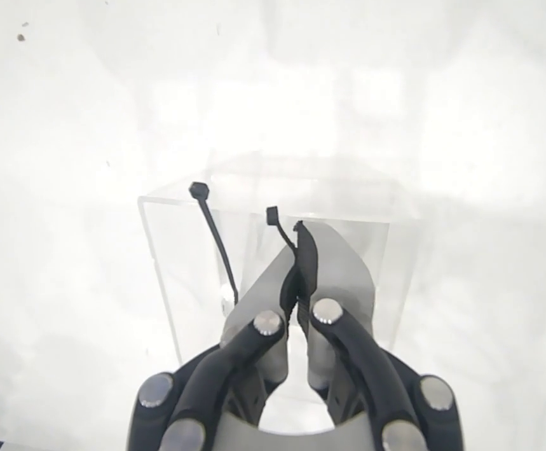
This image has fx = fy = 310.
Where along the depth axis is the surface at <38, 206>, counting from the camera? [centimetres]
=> 17.0 centimetres
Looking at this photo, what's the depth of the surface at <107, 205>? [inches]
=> 6.2 inches
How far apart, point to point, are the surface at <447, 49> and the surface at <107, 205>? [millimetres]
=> 162 millimetres
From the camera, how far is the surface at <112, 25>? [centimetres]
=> 11.9 centimetres
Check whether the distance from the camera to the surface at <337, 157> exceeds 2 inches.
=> yes
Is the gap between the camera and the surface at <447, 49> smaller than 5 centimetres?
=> no
